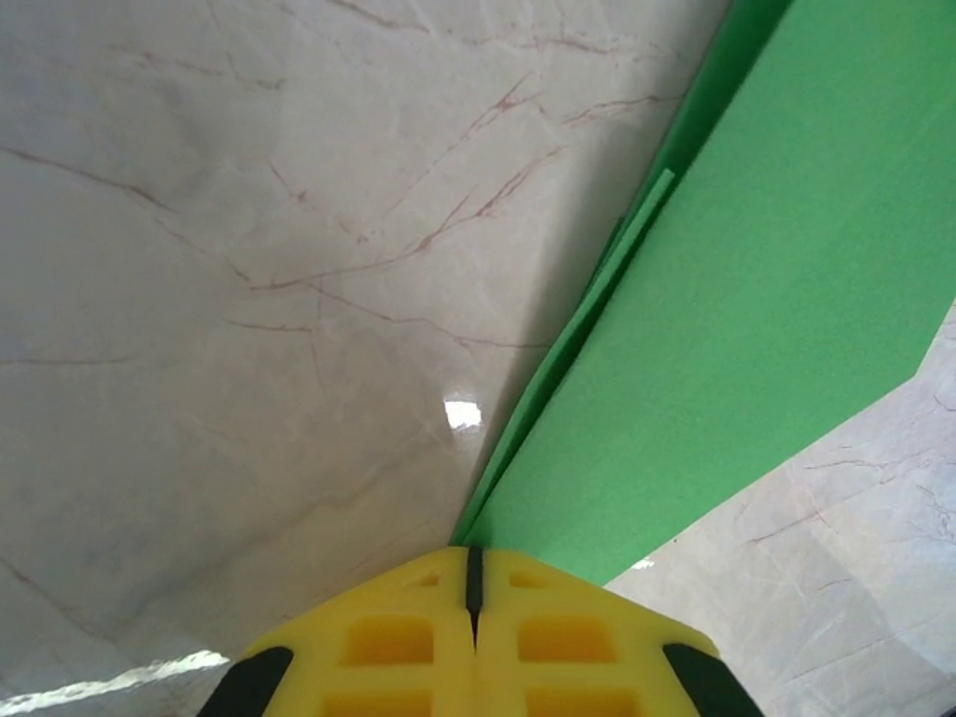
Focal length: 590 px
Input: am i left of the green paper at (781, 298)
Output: yes
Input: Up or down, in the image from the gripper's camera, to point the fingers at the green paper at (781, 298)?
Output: up
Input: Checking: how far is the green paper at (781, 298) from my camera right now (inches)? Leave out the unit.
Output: 4.2
